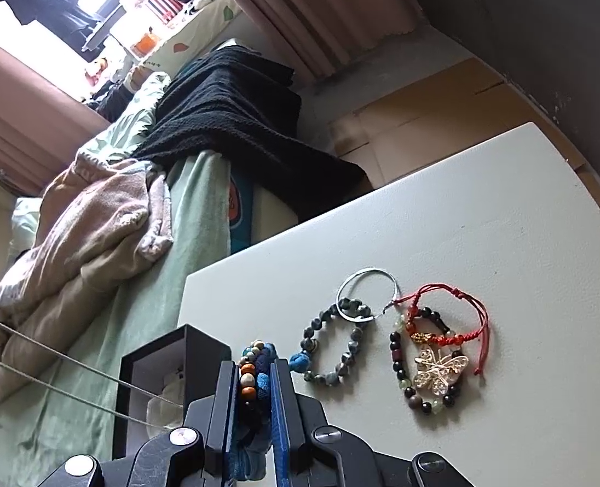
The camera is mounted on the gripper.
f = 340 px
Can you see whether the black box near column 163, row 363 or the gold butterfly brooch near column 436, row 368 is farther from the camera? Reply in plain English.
The black box is more distant.

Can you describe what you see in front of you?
I see a white table in a bedroom with several bracelets on it, including a red cord one, a silver-coloured bangle and some beaded ones, one with a gold butterfly. My black gripper is around a colourful beaded item, next to an open black box. Behind the table is a bed with green sheets, a crumpled pinkish-beige blanket and a dark cloth, with pink curtains by a bright window.

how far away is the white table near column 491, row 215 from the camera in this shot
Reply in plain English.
23.0 cm.

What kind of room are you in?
A bedroom

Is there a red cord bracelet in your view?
Yes, there is.

